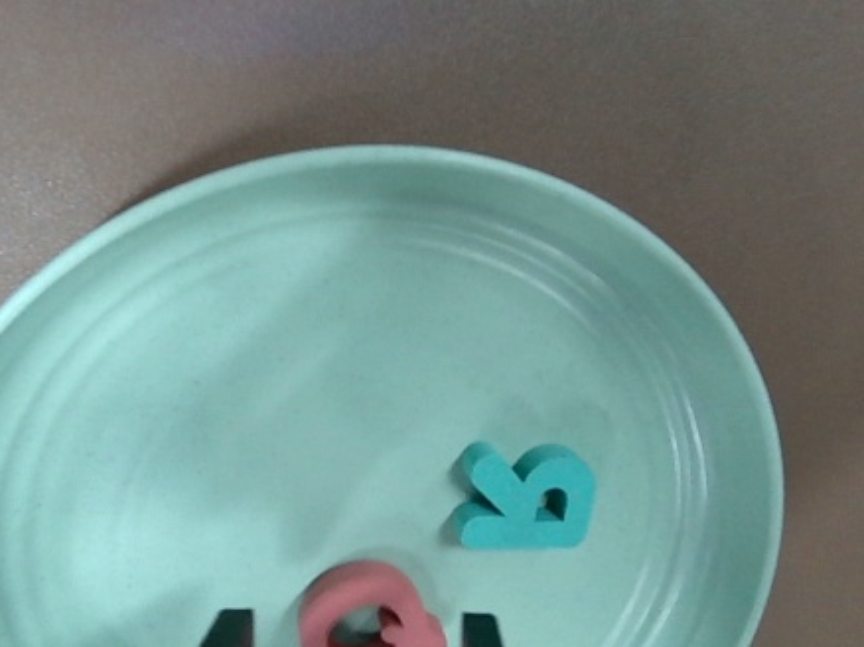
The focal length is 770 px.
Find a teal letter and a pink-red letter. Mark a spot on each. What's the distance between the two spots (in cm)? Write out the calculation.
Teal letter: at (519, 498), depth ≈ 18.7 cm
Pink-red letter: at (369, 626), depth ≈ 19.9 cm
Offset in the image plane ≈ 5.1 cm
Depth offset = 19.9 - 18.7 = 1.2 cm
Straight-line distance = sqrt(offset in the image plane^2 + depth offset^2) = sqrt(5.1^2 + 1.2^2) = 5.2 cm
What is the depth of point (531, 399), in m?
0.187
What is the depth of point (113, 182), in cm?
15.7
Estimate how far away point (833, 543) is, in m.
0.229
